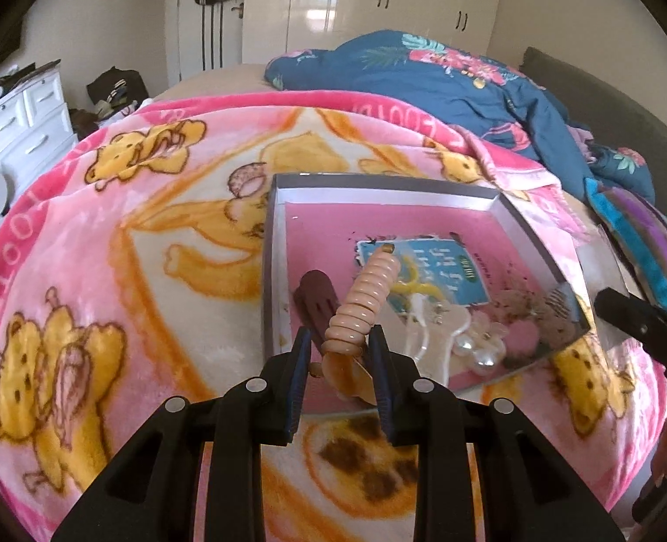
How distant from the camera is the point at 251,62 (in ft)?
5.913

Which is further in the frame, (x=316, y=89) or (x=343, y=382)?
(x=316, y=89)

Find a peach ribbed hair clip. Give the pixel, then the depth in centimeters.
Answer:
(368, 298), 11.8 centimeters

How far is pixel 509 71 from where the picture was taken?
39.0cm

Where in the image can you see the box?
(382, 184)

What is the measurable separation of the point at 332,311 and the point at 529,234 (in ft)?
0.882

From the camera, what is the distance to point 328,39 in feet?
5.657

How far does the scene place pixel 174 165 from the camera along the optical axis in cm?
31.4

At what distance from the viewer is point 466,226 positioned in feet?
0.993

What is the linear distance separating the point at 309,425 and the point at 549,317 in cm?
21.6

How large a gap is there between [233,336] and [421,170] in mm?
347

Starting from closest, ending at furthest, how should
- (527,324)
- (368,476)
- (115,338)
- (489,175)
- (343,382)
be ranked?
(343,382) → (368,476) → (115,338) → (527,324) → (489,175)

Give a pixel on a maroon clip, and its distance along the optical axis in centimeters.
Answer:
(315, 294), 19.3 centimeters

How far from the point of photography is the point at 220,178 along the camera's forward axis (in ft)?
0.995

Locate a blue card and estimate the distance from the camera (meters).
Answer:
[430,267], 0.245 meters

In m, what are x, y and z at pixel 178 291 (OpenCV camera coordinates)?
(-0.129, 0.017, 0.197)

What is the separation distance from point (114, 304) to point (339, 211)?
0.807 feet

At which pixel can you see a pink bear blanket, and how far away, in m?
[120, 254], 0.207 m

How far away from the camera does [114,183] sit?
0.878 ft

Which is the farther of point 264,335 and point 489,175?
point 489,175

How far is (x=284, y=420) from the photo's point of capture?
6.7cm

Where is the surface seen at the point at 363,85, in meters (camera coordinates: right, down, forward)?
(0.058, -0.372, 0.444)
